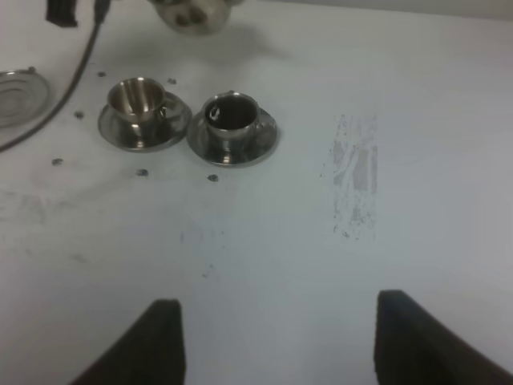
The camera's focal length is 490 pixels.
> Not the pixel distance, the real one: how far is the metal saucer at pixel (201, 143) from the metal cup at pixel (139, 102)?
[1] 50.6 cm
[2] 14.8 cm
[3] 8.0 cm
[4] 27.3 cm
[3] 8.0 cm
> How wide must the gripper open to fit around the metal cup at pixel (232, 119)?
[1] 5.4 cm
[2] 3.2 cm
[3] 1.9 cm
[1] 5.4 cm
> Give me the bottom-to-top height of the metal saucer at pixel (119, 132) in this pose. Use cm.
1.5 cm
